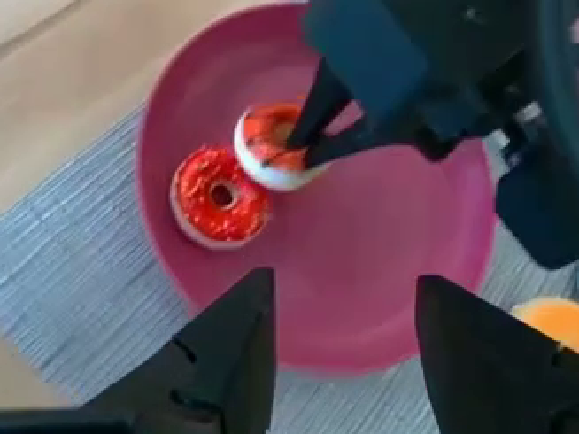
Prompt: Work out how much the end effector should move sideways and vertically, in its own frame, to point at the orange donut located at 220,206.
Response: left by 5.3 cm, then down by 4.9 cm

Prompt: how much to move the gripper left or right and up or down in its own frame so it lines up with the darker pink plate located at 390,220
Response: right by 4.2 cm, then down by 7.4 cm

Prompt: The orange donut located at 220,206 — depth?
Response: roughly 29.5 cm

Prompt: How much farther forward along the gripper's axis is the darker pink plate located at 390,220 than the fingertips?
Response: roughly 22.2 cm

